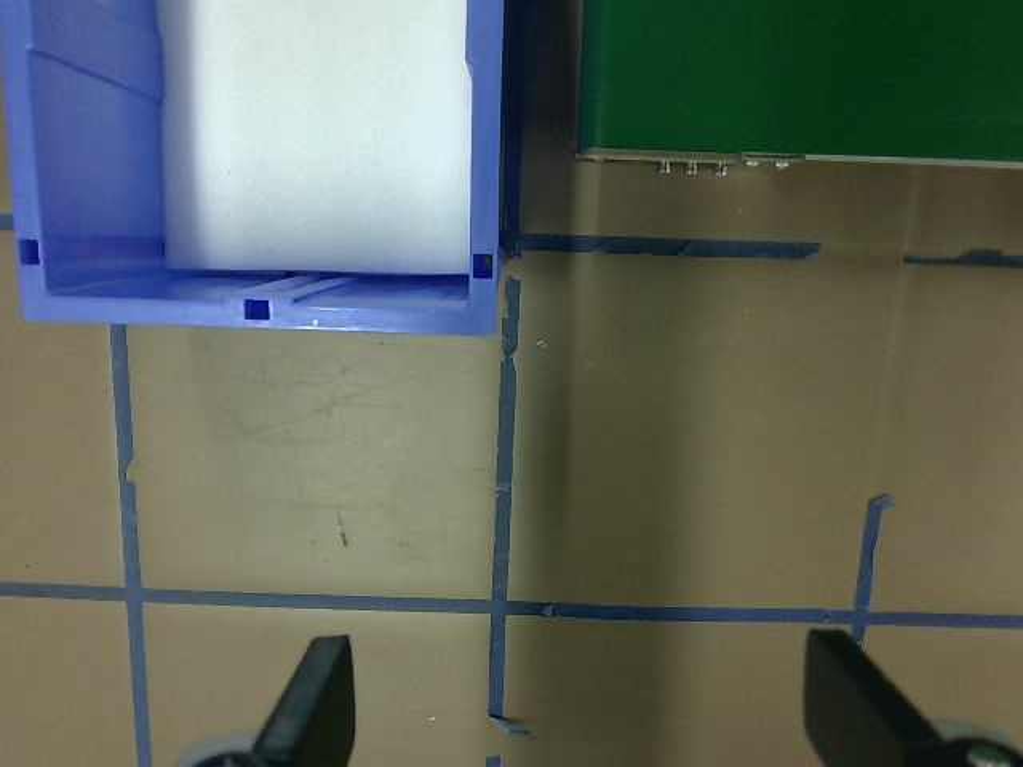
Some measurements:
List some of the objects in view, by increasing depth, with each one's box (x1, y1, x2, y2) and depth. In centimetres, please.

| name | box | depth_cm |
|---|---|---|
| blue plastic bin | [0, 0, 505, 334] | 33.1 |
| green box | [579, 0, 1023, 165] | 35.5 |
| white foam sheet | [158, 0, 472, 273] | 40.1 |

